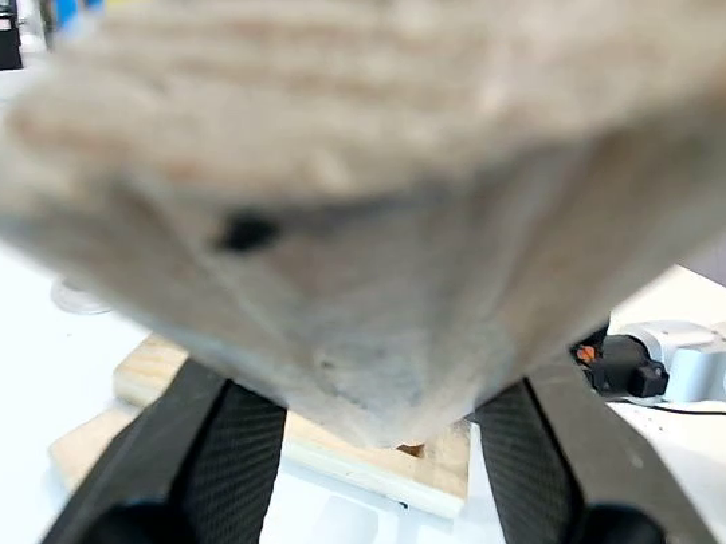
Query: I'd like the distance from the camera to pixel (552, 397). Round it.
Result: approximately 0.06m
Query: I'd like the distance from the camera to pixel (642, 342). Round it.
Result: approximately 0.29m
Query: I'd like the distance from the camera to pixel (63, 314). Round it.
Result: approximately 0.32m
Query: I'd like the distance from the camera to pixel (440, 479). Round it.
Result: approximately 0.26m
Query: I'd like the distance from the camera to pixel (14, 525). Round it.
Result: approximately 0.21m
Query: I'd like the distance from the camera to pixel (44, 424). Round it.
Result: approximately 0.25m
